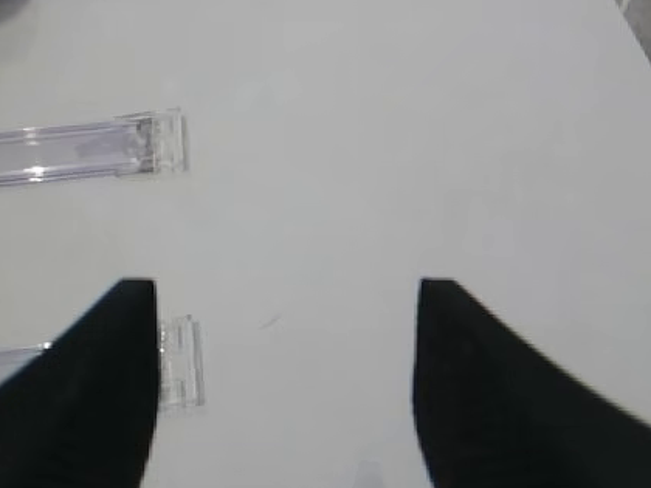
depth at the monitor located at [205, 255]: No monitor in this image
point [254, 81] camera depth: 43 centimetres
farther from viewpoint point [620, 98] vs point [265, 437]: Point [620, 98]
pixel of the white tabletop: [408, 56]
